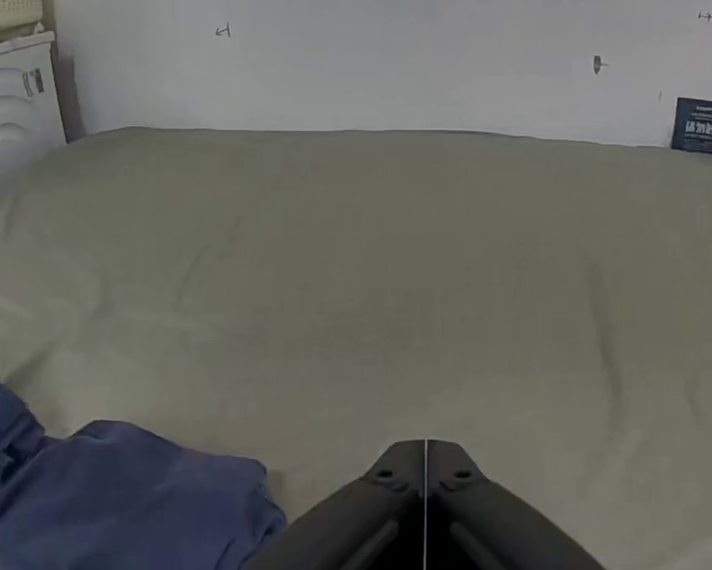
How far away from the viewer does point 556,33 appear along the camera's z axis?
93.6 centimetres

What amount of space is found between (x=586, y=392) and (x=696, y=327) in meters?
0.16

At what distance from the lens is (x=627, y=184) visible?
715 mm

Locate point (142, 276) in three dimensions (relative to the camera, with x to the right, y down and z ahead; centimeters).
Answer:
(-26.3, -0.6, 55.2)

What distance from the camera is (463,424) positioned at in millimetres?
343

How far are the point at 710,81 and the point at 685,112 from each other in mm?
107

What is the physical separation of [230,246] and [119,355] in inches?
8.68

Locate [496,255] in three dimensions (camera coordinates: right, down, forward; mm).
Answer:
(166, -34, 543)

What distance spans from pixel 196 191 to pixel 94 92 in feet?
3.17

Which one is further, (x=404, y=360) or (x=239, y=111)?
(x=239, y=111)

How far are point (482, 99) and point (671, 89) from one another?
0.48 metres

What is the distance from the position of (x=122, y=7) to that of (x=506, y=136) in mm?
1203

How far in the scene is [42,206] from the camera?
0.79m

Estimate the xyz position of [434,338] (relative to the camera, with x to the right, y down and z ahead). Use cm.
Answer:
(7.1, 4.9, 42.8)

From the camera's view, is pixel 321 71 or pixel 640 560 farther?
pixel 321 71

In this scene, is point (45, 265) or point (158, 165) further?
point (158, 165)

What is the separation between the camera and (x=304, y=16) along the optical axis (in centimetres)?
107.9

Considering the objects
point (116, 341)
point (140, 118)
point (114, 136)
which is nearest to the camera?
point (116, 341)

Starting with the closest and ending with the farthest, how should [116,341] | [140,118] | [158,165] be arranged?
[116,341]
[158,165]
[140,118]

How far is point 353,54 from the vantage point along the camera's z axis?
1.10 meters

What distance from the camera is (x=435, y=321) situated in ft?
1.47

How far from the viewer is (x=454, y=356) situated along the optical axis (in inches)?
16.01

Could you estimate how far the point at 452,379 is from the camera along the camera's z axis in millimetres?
382
